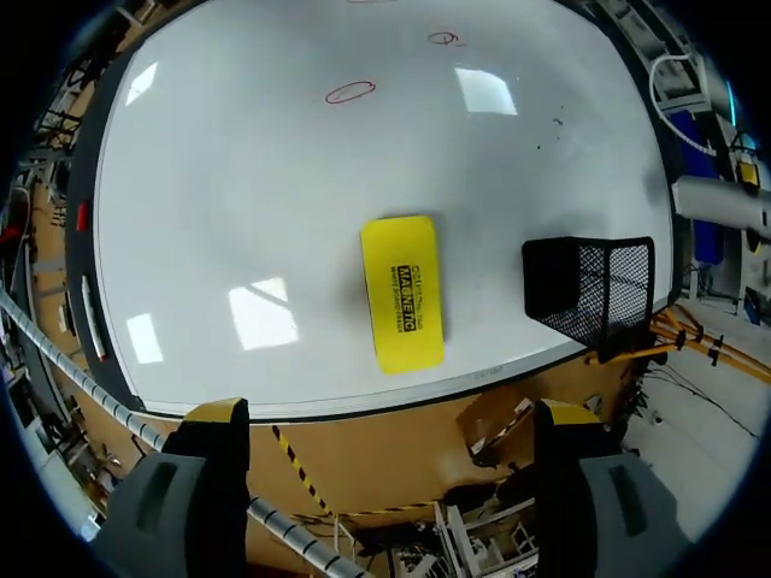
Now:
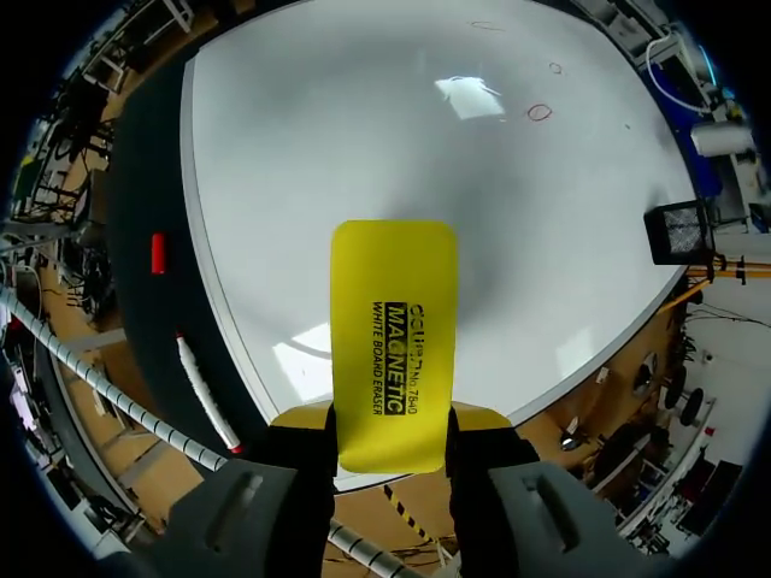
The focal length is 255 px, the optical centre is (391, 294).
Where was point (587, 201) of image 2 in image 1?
[371, 205]
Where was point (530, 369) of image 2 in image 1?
[250, 372]
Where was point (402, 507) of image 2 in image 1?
[304, 473]
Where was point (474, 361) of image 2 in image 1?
[199, 343]
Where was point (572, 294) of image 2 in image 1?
[306, 316]
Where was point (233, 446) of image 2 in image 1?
[100, 355]
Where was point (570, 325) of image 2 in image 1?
[300, 349]
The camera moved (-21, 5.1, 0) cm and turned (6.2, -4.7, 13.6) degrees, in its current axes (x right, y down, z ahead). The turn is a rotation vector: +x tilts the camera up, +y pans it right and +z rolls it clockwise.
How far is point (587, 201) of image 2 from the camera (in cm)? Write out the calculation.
Match in image 1: (371, 205)
Lens distortion: too large to triangulate
Depth ≈ 18.7 cm
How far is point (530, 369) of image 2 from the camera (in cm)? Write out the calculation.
Match in image 1: (250, 372)
Lens distortion: too large to triangulate
Depth ≈ 19.3 cm
